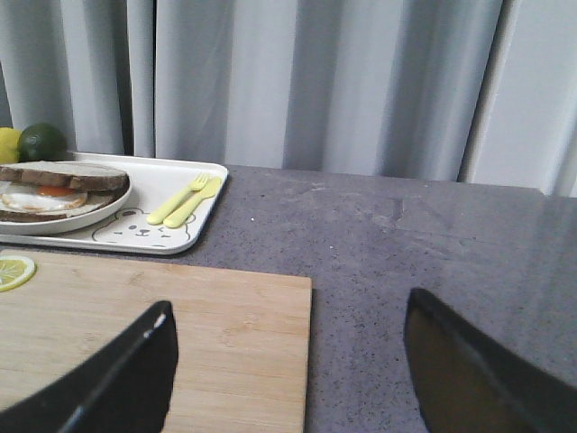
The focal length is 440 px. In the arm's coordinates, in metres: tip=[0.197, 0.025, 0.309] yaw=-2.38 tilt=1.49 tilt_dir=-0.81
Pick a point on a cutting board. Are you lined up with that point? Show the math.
Cutting board: pixel (243, 322)
Spot straight below the gripper: below the image
Gap right in the image ≈ -0.040 m
Gap up in the image ≈ 0.218 m
Image right, in the arm's axes = (cos(yaw), sin(yaw)) = (cos(-2.38), sin(-2.38)) = (-0.724, -0.690)
Image up, in the arm's axes = (-sin(yaw), cos(yaw)) = (0.690, -0.724)
Move = gap right · image right + gap up · image up = -0.040 · (-0.724, -0.690) + 0.218 · (0.690, -0.724) = (0.179, -0.130) m
Target = tip + move = (0.197, 0.025) + (0.179, -0.130) = (0.376, -0.105) m
Length of the move = √(0.179² + (-0.130)²) = 0.221 m
Lined up (within 0.02 m)? 0.221 ≥ 0.02, so no
